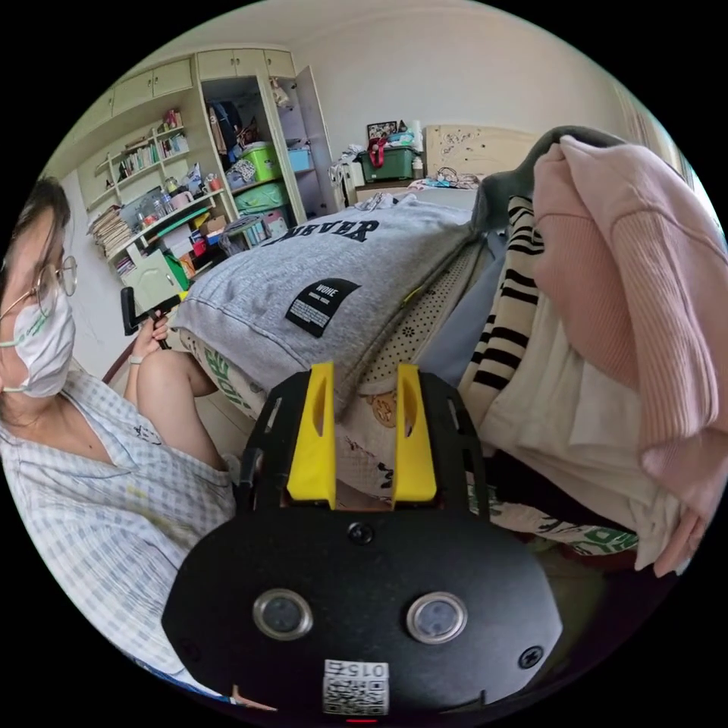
Query: Looking at this photo, what's the depth of the surface at (510,370)? Answer in millimetres. Reply in plain English.
Result: The camera is 127 mm from the surface at (510,370).
Query: How far is the surface at (425,396) from where the picture was taken? Answer in millimetres. Reply in plain English.
Result: Roughly 93 mm from the viewpoint.
Query: If you stretched a string from the surface at (386,400) straight to the surface at (508,388), how long would it be? Answer in millimetres. Reply in plain English.
Result: About 111 mm.
Query: Work out which of the surface at (320,259) and the surface at (453,186) is closer to the camera. Reply in plain English.
Result: Pretty sure it's the surface at (320,259).
Query: Give me the range from the camera to the surface at (386,400). Answer in millimetres. Reply in plain English.
Result: That's 203 mm.
Query: checking depth order, the surface at (315,454) or the surface at (508,388) nearer the camera? Reply in plain English.
Result: The surface at (315,454) is closest.
Query: Using depth, how far is the surface at (425,396) from the surface at (510,370)? Answer in millimetres. Reply in plain English.
Result: Just about 82 mm.
